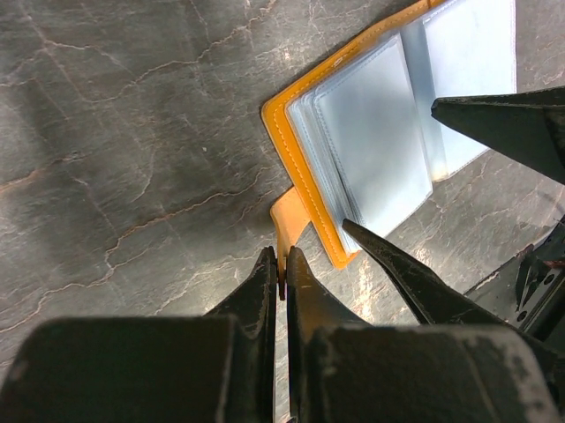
**Question:** From where the camera sits, does the point at 81,301 lie nearer than the point at 305,317?
(A) Yes
(B) No
**Answer:** B

**Question:** What's the camera depth reading for the point at 285,36?
(A) 277 mm
(B) 195 mm
(C) 96 mm
(D) 137 mm
**Answer:** D

**Question:** how far the point at 63,82 from the point at 192,308
(A) 98 mm
(B) 206 mm
**Answer:** A

